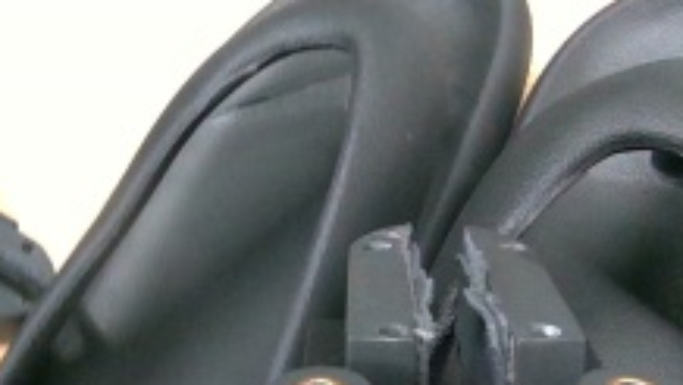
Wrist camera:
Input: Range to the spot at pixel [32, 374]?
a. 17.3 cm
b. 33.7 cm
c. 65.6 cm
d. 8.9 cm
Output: a
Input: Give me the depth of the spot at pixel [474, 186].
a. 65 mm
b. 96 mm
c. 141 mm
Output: c
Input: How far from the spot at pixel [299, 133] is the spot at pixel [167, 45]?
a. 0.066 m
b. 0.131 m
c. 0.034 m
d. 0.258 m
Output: b
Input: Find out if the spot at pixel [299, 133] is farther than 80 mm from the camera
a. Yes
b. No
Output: a
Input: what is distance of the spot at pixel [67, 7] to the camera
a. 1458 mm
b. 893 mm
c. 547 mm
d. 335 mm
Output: d
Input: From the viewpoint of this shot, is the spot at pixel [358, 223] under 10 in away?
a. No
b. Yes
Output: b
